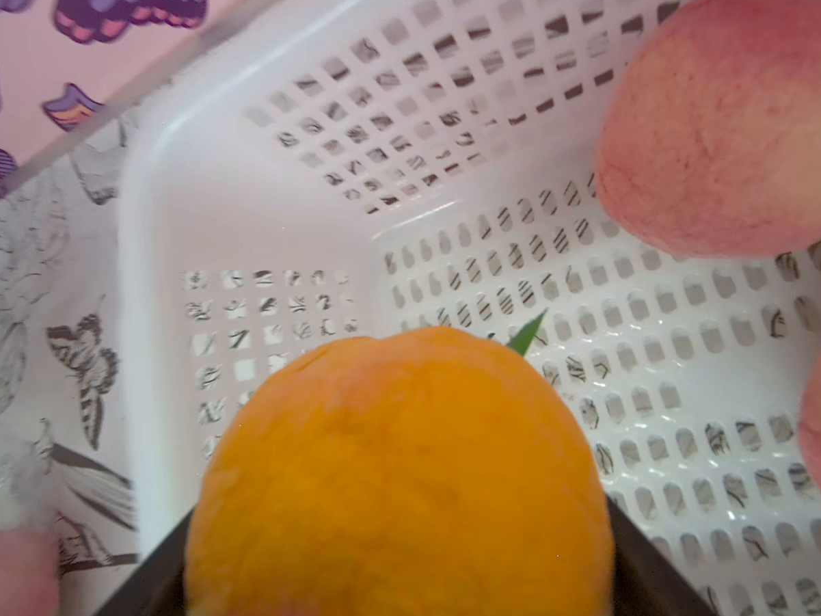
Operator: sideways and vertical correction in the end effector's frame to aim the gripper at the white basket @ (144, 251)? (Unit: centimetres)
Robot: left: 8.5 cm; up: 2.2 cm
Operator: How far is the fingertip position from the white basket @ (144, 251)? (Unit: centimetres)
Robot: approximately 11.4 cm
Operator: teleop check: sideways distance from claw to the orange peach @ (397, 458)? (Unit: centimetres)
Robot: left: 0.1 cm
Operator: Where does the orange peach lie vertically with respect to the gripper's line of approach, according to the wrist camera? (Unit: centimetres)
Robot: up: 3.5 cm
